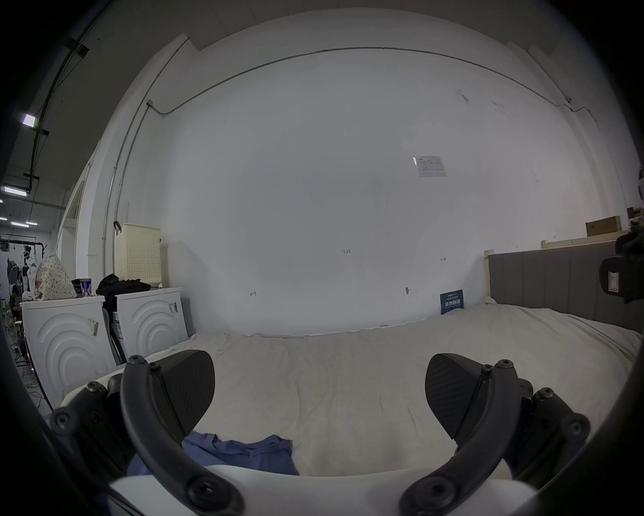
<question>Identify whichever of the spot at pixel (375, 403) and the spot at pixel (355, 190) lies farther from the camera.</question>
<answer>the spot at pixel (355, 190)</answer>
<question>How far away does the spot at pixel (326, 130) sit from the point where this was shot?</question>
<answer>46.3in</answer>
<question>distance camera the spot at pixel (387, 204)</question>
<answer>44.0in</answer>
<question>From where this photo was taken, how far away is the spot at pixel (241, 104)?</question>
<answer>50.5in</answer>
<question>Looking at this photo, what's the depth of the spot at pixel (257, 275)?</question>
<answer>47.5in</answer>
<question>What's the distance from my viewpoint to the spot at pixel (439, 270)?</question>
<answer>41.7in</answer>
